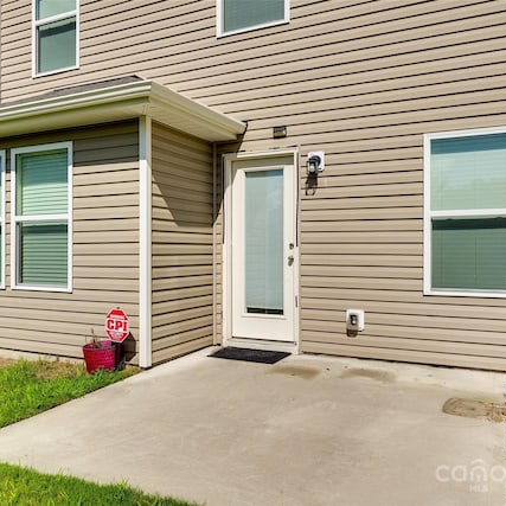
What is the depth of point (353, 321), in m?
4.668
